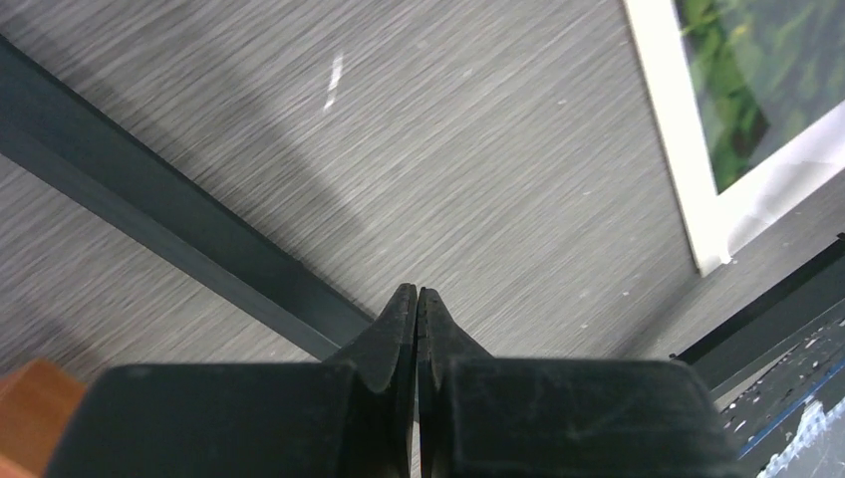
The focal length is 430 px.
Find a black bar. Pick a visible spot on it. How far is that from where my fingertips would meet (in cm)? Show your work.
Where the fingertips would meet: pixel (415, 293), depth ≈ 14.9 cm
Black bar: pixel (775, 321), depth ≈ 24.2 cm
Forward = object depth - fingertip depth = 24.2 - 14.9 = 9.3 cm
Right of the fingertips ≈ 20.4 cm
Down from the fingertips ≈ 2.7 cm
Distance = √(forward² + right² + down²) = √(9.3² + 20.4² + 2.7²) = 22.6 cm
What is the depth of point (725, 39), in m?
0.236
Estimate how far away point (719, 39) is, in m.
0.234
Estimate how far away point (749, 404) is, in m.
0.359
